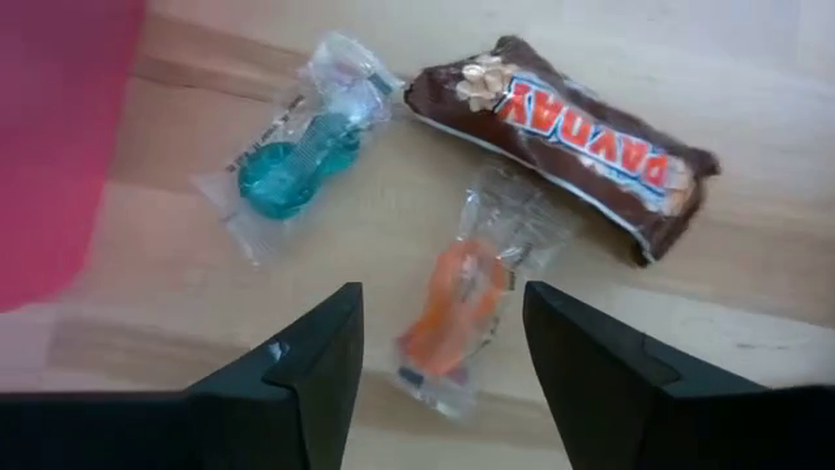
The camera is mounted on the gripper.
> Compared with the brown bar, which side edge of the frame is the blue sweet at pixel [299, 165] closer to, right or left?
left
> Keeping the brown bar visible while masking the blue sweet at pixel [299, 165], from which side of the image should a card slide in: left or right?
left
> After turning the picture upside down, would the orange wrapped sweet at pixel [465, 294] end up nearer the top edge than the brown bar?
yes
